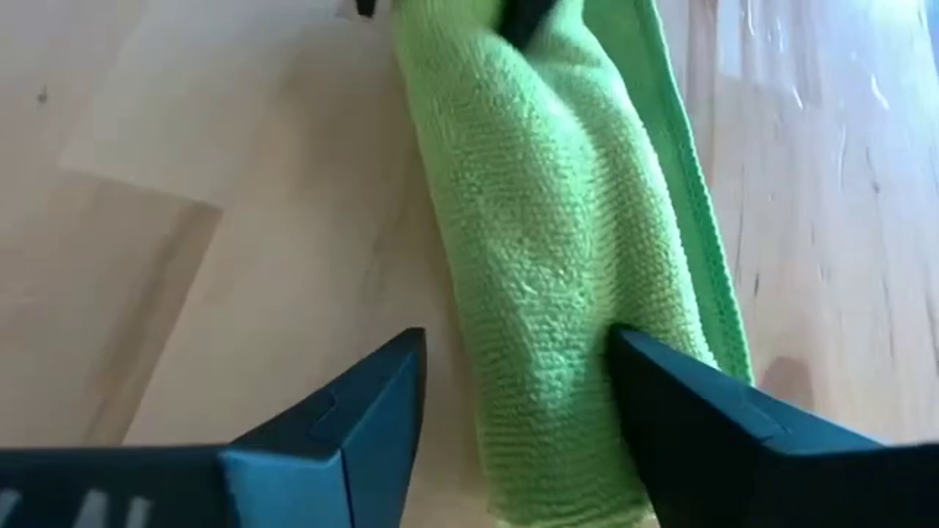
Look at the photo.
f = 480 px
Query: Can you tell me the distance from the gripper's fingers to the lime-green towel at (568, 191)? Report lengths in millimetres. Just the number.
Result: 37
